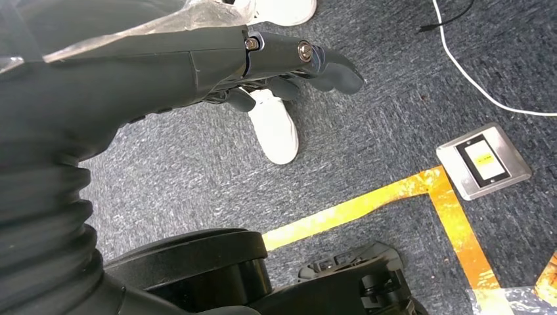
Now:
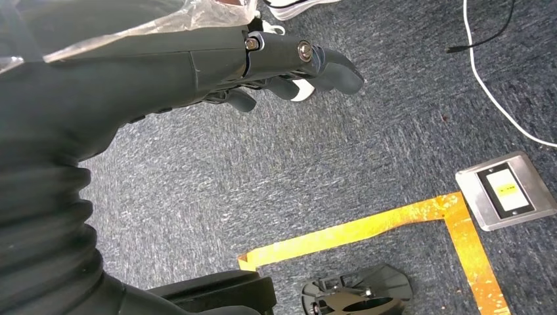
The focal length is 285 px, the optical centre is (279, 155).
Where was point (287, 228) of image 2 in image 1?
[279, 215]
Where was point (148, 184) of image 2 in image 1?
[139, 186]
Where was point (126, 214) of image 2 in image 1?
[118, 217]
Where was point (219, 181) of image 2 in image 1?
[209, 176]
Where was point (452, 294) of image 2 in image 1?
[440, 263]
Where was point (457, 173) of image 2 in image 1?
[437, 148]
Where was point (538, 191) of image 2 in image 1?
[512, 159]
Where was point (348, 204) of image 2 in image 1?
[337, 187]
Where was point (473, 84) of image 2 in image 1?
[447, 62]
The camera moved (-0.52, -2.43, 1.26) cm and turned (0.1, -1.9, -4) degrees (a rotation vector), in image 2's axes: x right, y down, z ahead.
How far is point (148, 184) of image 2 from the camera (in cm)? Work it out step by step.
Match in image 1: (139, 186)
Lens distortion: small
With the camera's turn undone = (139, 186) rotated by (-0.1, 1.9, 4) degrees = (149, 177)
Parallax in y = 177 - 184 = -7 px, too small to triangulate
Estimated depth ≈ 94.1 cm
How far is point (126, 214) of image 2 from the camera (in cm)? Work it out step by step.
Match in image 1: (118, 217)
Lens distortion: small
With the camera's turn undone = (118, 217) rotated by (-0.1, 1.9, 4) degrees = (126, 206)
Parallax in y = 206 - 214 = -8 px, too small to triangulate
Estimated depth ≈ 96.2 cm
